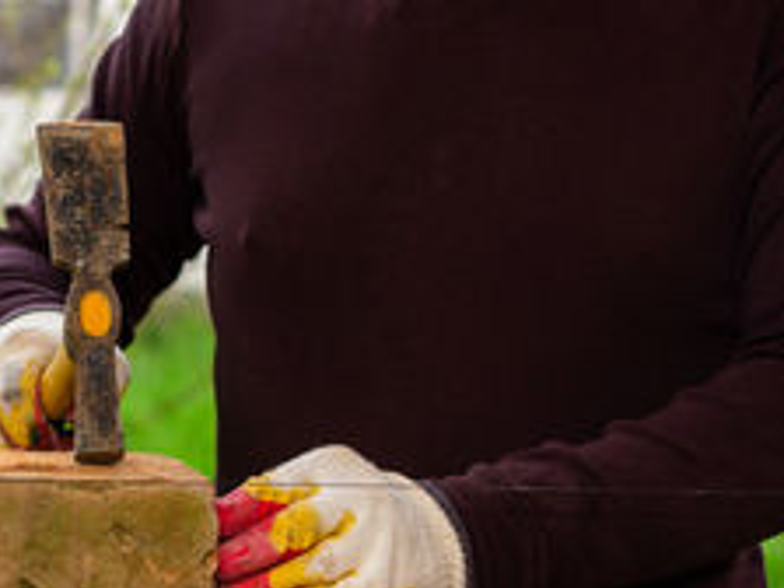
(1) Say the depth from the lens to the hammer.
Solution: I'd estimate 1.4m.
